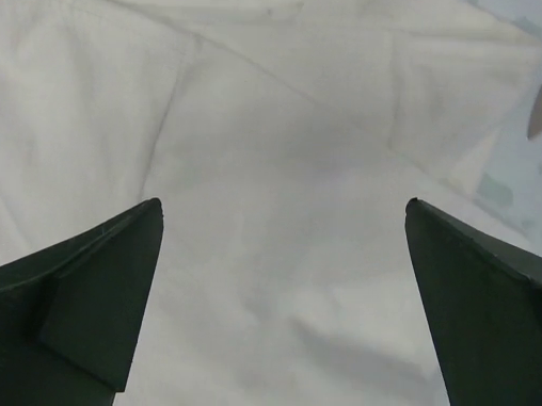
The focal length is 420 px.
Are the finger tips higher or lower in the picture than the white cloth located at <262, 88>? In the picture, the finger tips appear lower than the white cloth located at <262, 88>.
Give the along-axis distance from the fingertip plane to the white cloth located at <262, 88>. Looks like 3in.
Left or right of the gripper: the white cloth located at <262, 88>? Left for the white cloth located at <262, 88>.
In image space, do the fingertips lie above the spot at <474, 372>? Yes.
